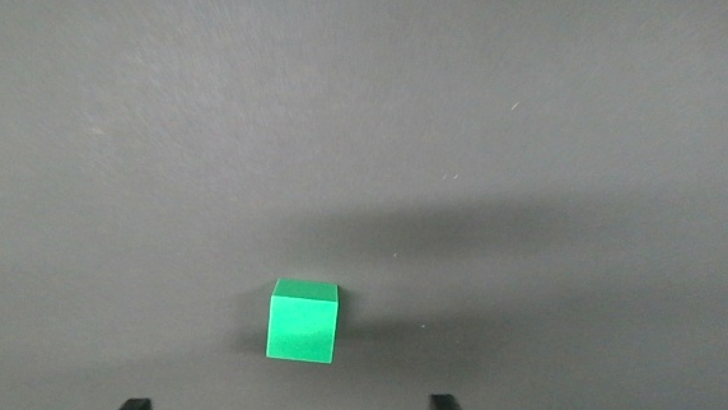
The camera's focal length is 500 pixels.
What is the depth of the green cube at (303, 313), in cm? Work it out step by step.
Actual size ≈ 4.3 cm
Edge pixels: (299, 359), (306, 281)
Size in pixels = sqrt((306 - 299)^2 + (359 - 281)^2) = 78 px
Depth = focal length * actual size / size in pixels = 500 * 4.3 / 78 = 27.6 cm
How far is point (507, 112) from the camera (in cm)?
26.9
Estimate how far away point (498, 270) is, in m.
0.29
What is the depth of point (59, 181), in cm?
27.9
